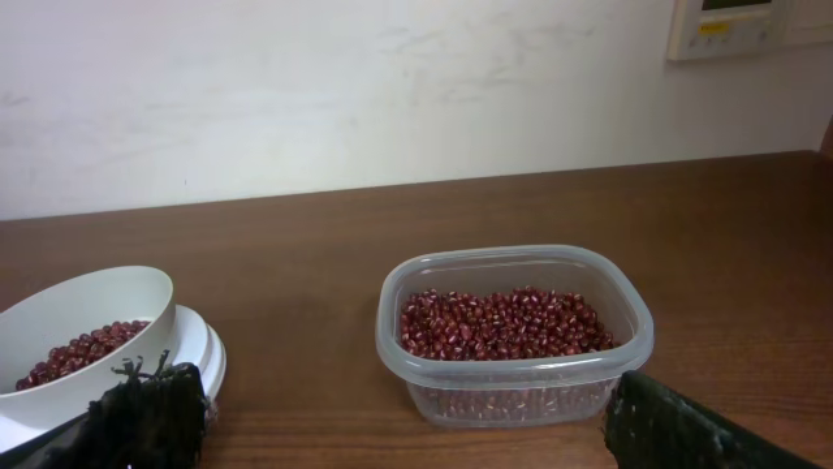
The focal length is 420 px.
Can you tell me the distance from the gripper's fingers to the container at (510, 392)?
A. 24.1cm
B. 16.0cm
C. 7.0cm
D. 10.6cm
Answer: B
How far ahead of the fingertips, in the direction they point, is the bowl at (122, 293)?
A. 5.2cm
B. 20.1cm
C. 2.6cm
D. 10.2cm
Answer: B
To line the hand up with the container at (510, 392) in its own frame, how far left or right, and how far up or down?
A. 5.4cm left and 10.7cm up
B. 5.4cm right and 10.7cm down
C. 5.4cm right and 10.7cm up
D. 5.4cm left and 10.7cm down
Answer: B
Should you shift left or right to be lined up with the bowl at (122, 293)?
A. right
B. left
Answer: B
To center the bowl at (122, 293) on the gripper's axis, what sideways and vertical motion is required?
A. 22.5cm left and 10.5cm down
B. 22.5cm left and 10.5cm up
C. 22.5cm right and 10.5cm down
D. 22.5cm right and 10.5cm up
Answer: A
